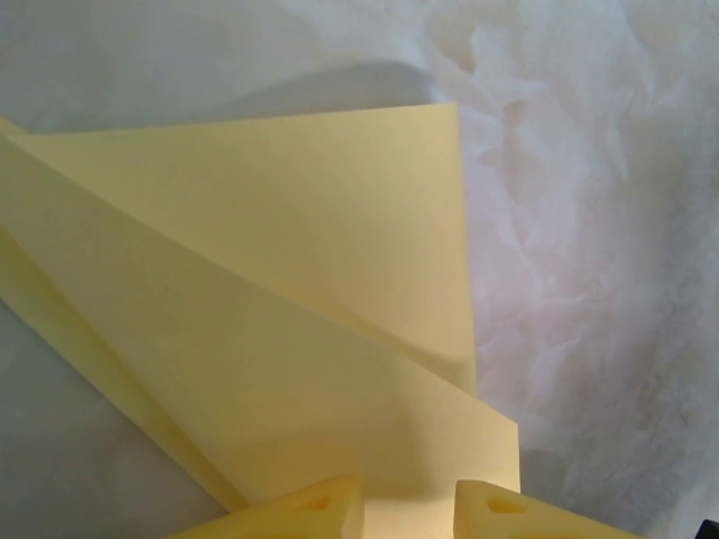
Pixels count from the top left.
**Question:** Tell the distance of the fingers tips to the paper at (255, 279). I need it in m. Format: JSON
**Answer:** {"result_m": 0.049}

